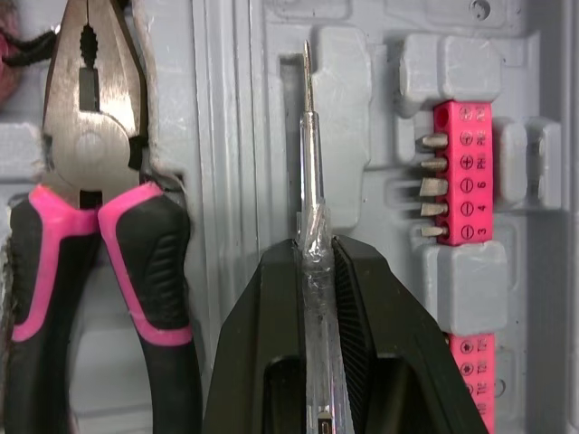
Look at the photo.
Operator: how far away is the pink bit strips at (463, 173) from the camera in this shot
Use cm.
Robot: 11.2 centimetres
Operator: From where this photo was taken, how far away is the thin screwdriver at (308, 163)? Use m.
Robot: 0.105 metres
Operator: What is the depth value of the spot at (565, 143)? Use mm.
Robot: 113 millimetres
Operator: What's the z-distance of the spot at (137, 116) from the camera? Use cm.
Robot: 9.9 centimetres
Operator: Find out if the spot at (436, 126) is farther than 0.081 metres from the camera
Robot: yep
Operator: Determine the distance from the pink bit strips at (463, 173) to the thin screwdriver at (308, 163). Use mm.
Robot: 51 millimetres
